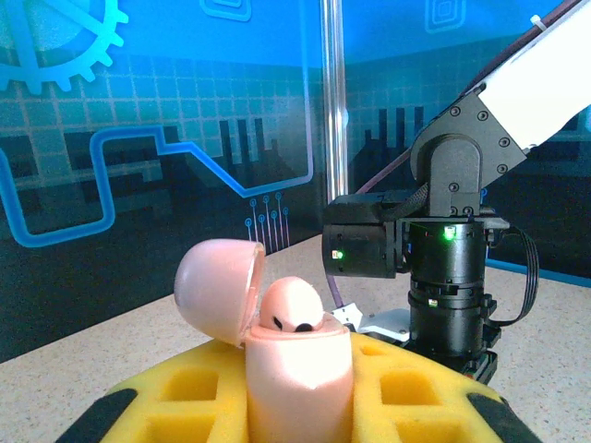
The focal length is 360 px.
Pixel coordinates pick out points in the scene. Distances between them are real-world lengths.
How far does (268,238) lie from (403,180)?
1.090ft

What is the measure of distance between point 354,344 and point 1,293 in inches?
22.39

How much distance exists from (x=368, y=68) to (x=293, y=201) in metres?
0.34

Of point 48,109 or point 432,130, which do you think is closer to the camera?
point 432,130

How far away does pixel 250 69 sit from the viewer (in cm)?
71.4

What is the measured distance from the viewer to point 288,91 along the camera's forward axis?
2.603 ft

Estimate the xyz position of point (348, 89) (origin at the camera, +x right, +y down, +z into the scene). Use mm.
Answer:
(127, -315, 855)

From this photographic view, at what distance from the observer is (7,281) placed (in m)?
0.47

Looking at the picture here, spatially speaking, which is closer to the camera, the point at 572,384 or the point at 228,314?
the point at 228,314

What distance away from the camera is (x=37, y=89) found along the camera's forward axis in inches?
18.65

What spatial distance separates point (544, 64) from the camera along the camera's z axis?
0.22m

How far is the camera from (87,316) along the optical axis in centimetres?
55.1

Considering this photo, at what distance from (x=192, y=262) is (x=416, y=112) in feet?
2.55

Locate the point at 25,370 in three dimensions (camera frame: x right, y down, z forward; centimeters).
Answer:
(-34.8, 19.3, 45.9)

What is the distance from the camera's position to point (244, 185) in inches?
29.16

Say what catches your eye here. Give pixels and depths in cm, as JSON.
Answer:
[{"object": "pink case", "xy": [300, 378], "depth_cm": 5.7}]

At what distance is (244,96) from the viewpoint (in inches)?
28.02

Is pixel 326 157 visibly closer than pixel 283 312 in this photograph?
No
